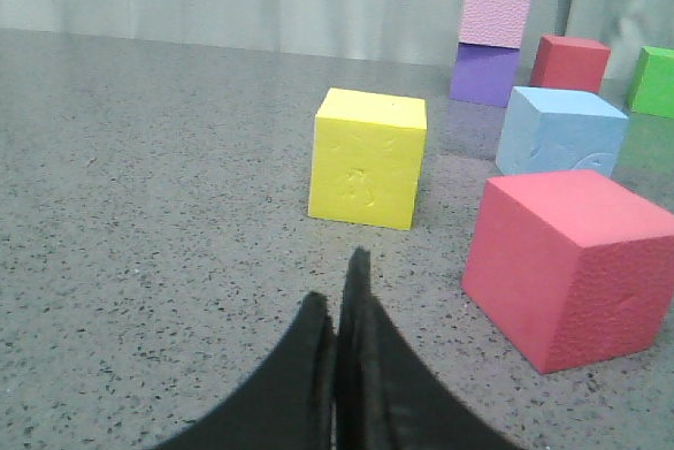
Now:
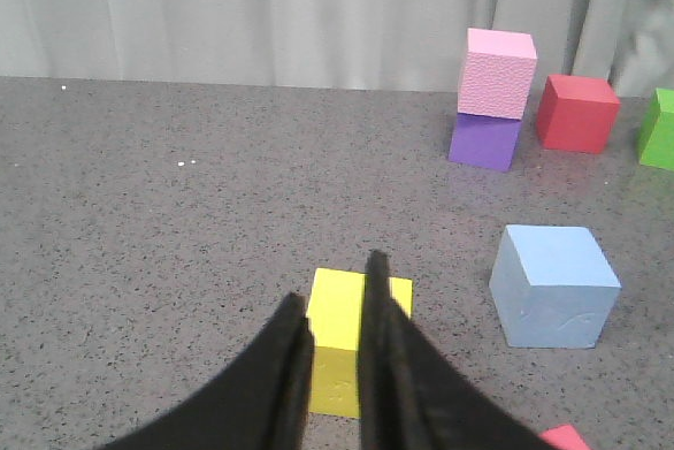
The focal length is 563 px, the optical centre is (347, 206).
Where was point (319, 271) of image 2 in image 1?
[332, 89]
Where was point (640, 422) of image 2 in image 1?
hidden
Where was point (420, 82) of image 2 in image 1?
[419, 55]
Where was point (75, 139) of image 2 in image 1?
[85, 64]
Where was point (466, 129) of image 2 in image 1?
[466, 63]
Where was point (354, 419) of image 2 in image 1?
[366, 225]
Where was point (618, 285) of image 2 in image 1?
[625, 117]
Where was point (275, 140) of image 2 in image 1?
[281, 78]
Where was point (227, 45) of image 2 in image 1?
[236, 9]
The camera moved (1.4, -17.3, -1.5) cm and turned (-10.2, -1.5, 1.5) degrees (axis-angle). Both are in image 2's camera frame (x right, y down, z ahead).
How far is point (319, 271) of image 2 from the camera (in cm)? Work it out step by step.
Same point in image 1: (332, 89)
Lens distortion: small
Without the rotation = (332, 89) rotated by (10.2, 1.5, -1.5) degrees = (342, -20)
Shift in y = -20 - 271 = -291 px
Pixels from centre = -20 - 206 = -226 px
Depth = (focal length · move down - pixels from centre · move ahead) / shift = (563 · (-17.3) - (-226) · (-1.5)) / (-291) = (-9739.9 - 339) / (-291) = -10078.9 / (-291) = 34.6 cm
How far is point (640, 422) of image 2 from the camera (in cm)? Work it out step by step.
Same point in image 1: hidden, so can't triangulate
Depth ≈ 34.4 cm
